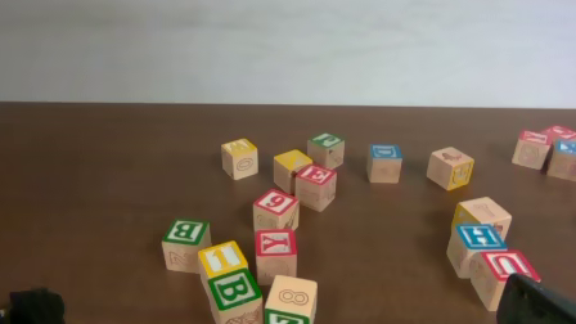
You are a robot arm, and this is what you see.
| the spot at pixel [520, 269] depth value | 299 millimeters |
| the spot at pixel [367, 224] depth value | 388 millimeters |
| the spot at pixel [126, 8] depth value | 562 millimeters |
